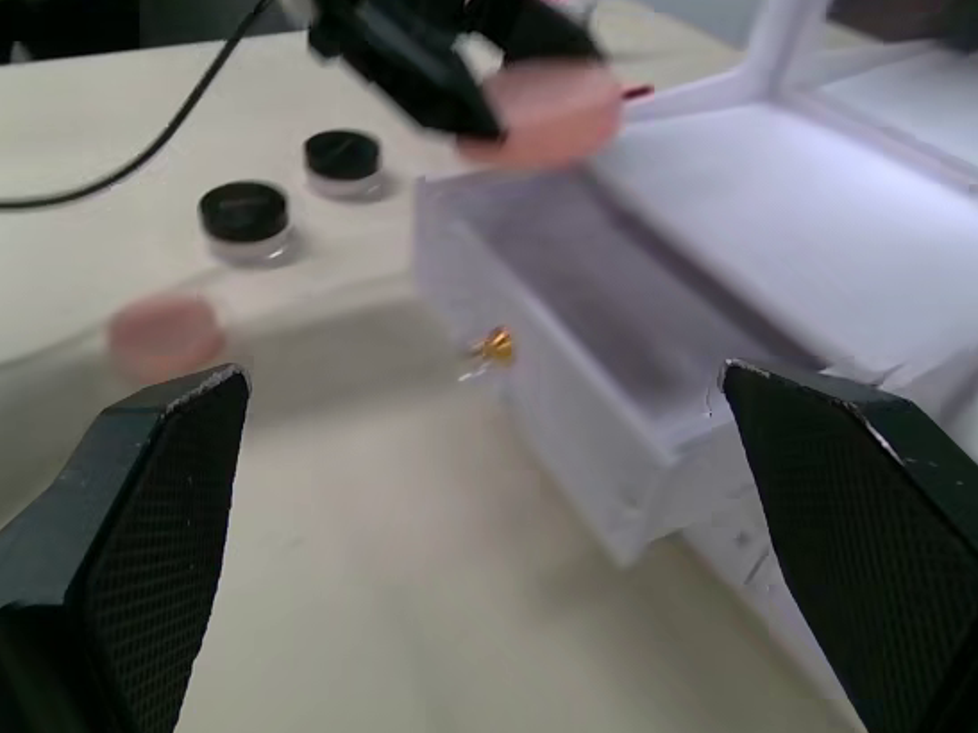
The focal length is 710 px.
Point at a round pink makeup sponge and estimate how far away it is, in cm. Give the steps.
Pixel: (165, 337)
Opposite edges: (111, 355), (216, 320)
Size in the image = √((216 − 111)² + (355 − 320)²) = 111 px
Physical size ≈ 5.2 cm
Depth = focal length × physical size / size in the image = 710 × 5.2 / 111 = 33.3 cm
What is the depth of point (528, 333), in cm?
21.9
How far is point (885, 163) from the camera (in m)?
0.284
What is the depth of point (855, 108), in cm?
31.9
